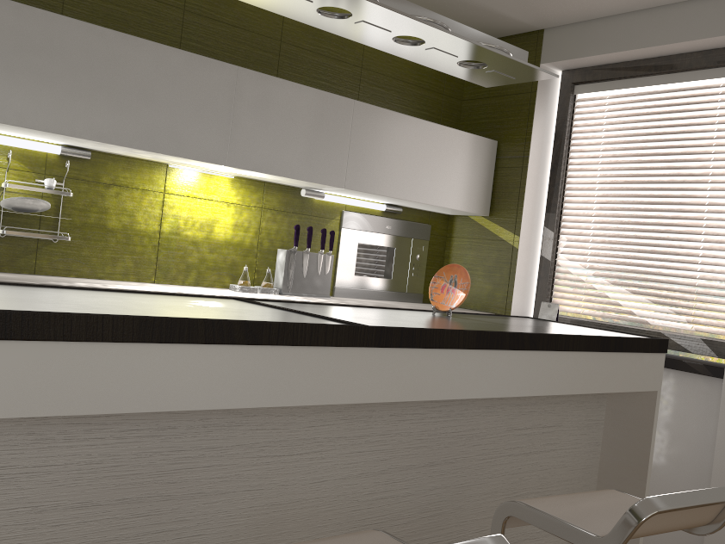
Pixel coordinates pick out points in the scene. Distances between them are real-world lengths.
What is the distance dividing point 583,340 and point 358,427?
82 centimetres

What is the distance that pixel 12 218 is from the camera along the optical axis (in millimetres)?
3066

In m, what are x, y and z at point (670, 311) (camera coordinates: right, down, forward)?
(1.50, 0.19, 3.70)

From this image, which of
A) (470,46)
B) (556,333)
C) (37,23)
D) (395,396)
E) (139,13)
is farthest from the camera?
(139,13)

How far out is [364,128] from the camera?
3.74m

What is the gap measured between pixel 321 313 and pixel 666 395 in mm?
2032

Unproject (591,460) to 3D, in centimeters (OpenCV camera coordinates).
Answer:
(89, 73, 295)

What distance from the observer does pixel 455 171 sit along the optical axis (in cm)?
416

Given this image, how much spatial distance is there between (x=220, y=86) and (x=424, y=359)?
1740 mm

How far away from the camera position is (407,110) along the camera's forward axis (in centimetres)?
435

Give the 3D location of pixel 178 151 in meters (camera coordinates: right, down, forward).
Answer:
(-0.75, -0.49, 3.13)

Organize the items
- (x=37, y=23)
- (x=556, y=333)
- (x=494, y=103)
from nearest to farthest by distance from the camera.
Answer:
(x=556, y=333), (x=37, y=23), (x=494, y=103)

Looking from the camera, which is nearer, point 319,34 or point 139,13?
point 139,13

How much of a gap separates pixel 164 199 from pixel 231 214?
1.14ft

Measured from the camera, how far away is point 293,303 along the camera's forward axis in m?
2.51

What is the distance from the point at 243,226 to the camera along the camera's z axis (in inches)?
147

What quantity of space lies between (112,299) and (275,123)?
1.72m

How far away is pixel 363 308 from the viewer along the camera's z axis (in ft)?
8.73

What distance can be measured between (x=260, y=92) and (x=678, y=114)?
1082cm

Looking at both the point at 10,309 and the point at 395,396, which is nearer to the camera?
the point at 10,309

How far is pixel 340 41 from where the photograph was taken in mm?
4011

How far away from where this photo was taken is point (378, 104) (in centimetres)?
421

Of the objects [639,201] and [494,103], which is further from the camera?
[494,103]
